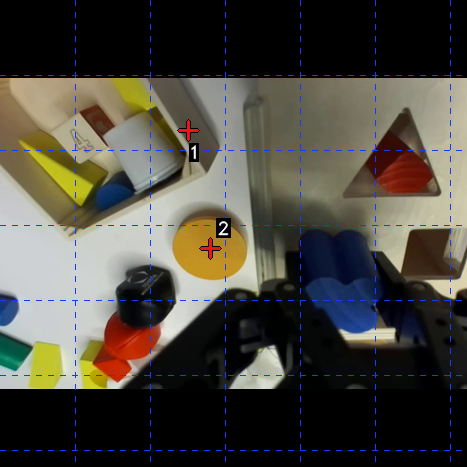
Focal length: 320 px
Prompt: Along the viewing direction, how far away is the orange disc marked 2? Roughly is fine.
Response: approx. 308 millimetres

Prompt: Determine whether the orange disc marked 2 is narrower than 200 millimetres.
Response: yes

